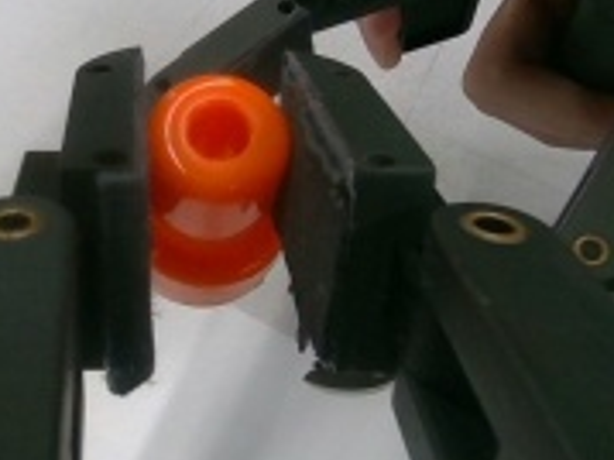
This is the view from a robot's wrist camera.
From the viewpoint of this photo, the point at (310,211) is 99 mm away.
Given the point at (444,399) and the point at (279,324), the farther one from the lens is the point at (279,324).
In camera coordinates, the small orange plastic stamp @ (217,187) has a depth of 103 mm.
